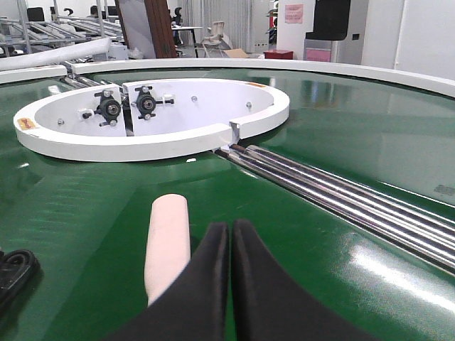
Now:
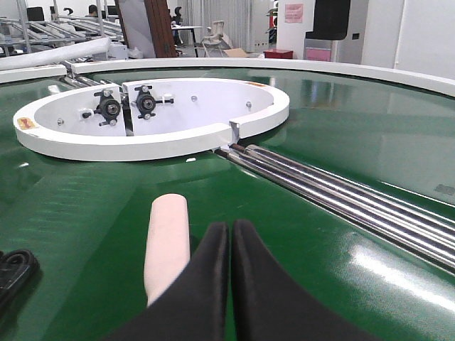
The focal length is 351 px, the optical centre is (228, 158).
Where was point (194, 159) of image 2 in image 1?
[194, 159]
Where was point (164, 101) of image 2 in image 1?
[164, 101]
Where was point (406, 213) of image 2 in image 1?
[405, 213]
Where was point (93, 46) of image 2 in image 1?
[93, 46]
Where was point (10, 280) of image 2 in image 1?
[10, 281]
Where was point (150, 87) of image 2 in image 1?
[150, 88]
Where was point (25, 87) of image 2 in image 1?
[26, 88]
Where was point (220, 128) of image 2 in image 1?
[220, 129]
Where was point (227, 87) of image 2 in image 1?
[227, 88]
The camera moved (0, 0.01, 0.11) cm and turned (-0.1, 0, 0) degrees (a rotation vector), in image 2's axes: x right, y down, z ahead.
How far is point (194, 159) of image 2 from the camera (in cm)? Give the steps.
In image 1: (194, 159)
Lens distortion: small
Without the rotation = (194, 159) rotated by (0.1, 0, 0) degrees = (194, 158)
Shift in y = 158 − 159 = -1 px, too small to triangulate
Estimated depth ≈ 62.2 cm
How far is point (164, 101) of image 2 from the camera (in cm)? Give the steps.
In image 1: (164, 101)
Lens distortion: small
Without the rotation = (164, 101) rotated by (0.1, 0, 0) degrees = (164, 100)
Shift in y = 100 − 101 = -1 px, too small to triangulate
Estimated depth ≈ 112.3 cm
